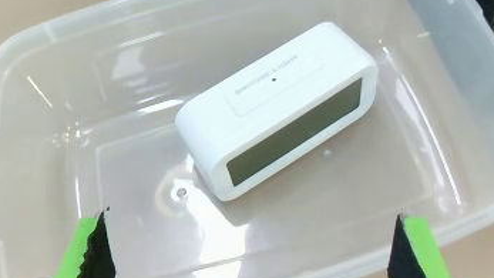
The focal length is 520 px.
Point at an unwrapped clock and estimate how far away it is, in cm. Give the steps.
Location: (278, 106)
Edges: (194, 160), (369, 55)
Span in the image = sqrt((369 - 194)^2 + (160 - 55)^2) = 204 px
True span: about 13.2 cm
Distance from the camera = focal length * true span / span in the image = 520 * 13.2 / 204 = 33.6 cm
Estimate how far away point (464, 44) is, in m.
0.315
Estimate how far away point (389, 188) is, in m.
0.352
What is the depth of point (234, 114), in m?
0.321
